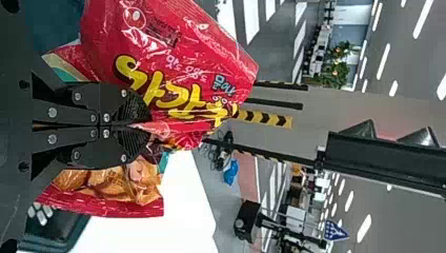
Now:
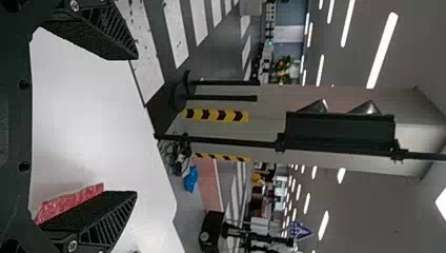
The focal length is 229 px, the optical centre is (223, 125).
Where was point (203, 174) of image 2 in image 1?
[243, 166]
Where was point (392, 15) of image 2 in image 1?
out of view
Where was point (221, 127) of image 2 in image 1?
[263, 129]
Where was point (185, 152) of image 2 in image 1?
[227, 150]
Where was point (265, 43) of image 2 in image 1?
[322, 27]
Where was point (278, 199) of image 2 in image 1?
[318, 190]
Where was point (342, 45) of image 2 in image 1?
[414, 36]
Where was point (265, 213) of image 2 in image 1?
[303, 203]
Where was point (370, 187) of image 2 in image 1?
[424, 203]
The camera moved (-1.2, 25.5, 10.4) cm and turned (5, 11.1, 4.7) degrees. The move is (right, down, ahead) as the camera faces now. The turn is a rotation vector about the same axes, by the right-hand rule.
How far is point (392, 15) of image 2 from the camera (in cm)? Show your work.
Match in image 1: out of view, so can't triangulate
Depth ~ 329.6 cm
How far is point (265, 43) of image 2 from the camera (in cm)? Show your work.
Match in image 1: (322, 27)
Lens distortion: small
Corrected for the turn = (322, 27) rotated by (-5, -11.1, -4.7) degrees = (264, 49)
Disparity in y = 49 - 43 = 6 px, too small to triangulate
Depth ~ 1240.0 cm
